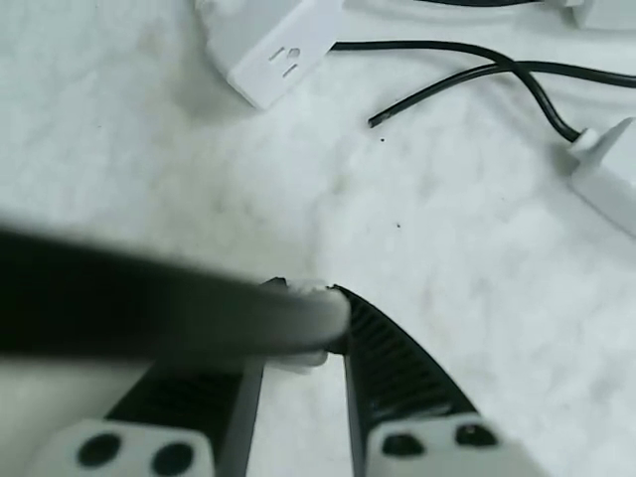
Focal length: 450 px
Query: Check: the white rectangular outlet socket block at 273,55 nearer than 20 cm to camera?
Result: Yes.
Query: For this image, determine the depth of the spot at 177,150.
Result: That's 0.183 m.
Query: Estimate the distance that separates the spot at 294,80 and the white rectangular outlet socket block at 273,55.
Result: That's roughly 0.021 m.
